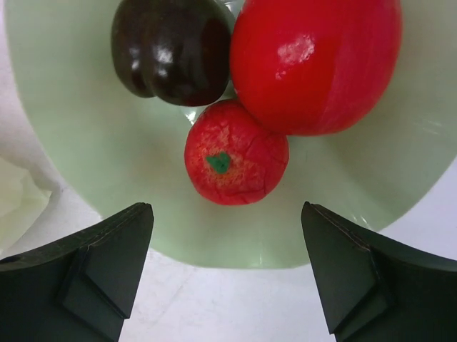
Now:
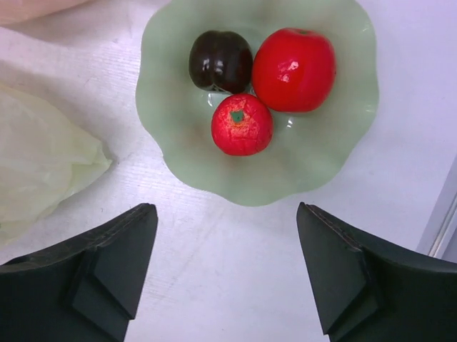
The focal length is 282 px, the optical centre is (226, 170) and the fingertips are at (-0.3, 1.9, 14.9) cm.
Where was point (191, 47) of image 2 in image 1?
[111, 21]
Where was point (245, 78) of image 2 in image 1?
[220, 71]
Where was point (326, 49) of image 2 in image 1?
[387, 7]
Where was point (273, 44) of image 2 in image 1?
[268, 5]
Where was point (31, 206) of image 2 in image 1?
out of view
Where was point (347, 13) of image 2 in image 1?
out of view
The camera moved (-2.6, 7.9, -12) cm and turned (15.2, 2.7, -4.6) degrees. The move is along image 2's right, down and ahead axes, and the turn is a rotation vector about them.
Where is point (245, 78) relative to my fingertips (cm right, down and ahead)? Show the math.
In image 1: (220, 71)
Lens distortion: small
With the camera's turn undone = (220, 71) rotated by (-15.2, -2.7, 4.6) degrees = (212, 149)
Shift in y = 149 − 78 = 71 px
Pixels from centre = 149 − 170 = -21 px
Depth = (focal length × move down − pixels from centre × move ahead) ÷ shift = (282 × 7.9 − (-21) × (-12)) ÷ 71 = (2227.8 − 252) ÷ 71 = 1975.8 ÷ 71 = 27.8 cm
Right of the camera = (x − centre x) × depth ÷ focal length = (245 − 226) × 27.8 ÷ 282 = 1.9 cm
Down from the camera = (y − centre y) × depth ÷ focal length = (78 − 170) × 27.8 ÷ 282 = -9.1 cm
Offset = (right, down, depth) − fingertips = (1.9, -9.1, 27.8) − (-0.3, 1.9, 14.9) = (2.2, -11.0, 12.9) cm
Would closing now pinch that exact spot? no
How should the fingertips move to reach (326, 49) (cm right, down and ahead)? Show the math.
In image 1: (387, 7)
Lens distortion: small
With the camera's turn undone = (387, 7) rotated by (-15.2, -2.7, 4.6) degrees = (363, 109)
Shift in y = 109 − 49 = 60 px
Pixels from centre = 109 − 170 = -61 px
Depth = (focal length × move down − pixels from centre × move ahead) ÷ shift = (282 × 7.9 − (-61) × (-12)) ÷ 60 = (2227.8 − 732) ÷ 60 = 1495.8 ÷ 60 = 24.9 cm
Right of the camera = (x − centre x) × depth ÷ focal length = (326 − 226) × 24.9 ÷ 282 = 8.8 cm
Down from the camera = (y − centre y) × depth ÷ focal length = (49 − 170) × 24.9 ÷ 282 = -10.7 cm
Offset = (right, down, depth) − fingertips = (8.8, -10.7, 24.9) − (-0.3, 1.9, 14.9) = (9.1, -12.6, 10.0) cm
Would closing now pinch that exact spot? no
